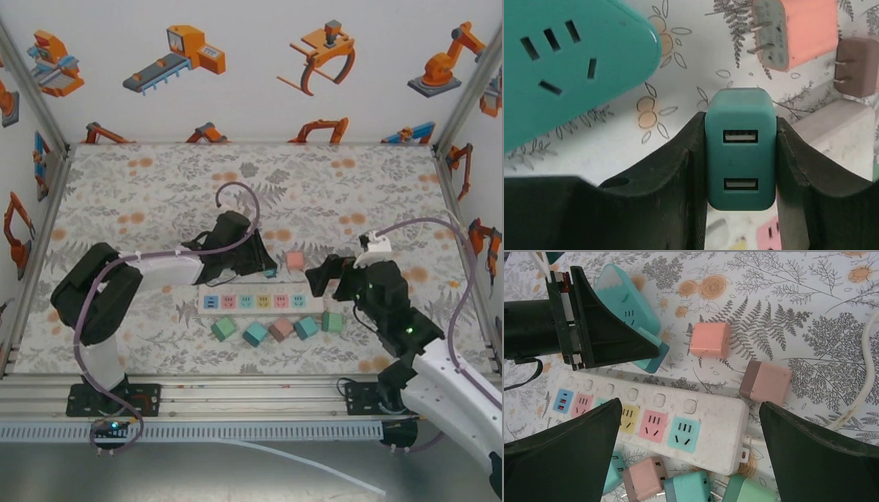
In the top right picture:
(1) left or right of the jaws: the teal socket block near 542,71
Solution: Left.
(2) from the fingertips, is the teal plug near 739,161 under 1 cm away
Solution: Nope.
